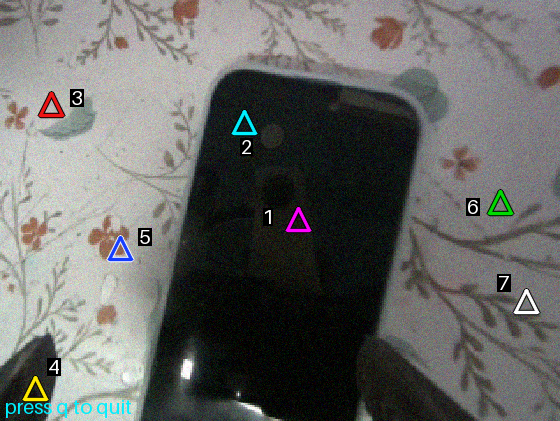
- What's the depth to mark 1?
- 114 mm.
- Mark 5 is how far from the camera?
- 121 mm.
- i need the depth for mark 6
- 125 mm.
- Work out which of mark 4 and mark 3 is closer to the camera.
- Mark 4.
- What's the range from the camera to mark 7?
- 126 mm.
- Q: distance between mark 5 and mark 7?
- 143 mm.
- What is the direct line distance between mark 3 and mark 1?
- 115 mm.
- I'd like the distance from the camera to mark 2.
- 111 mm.
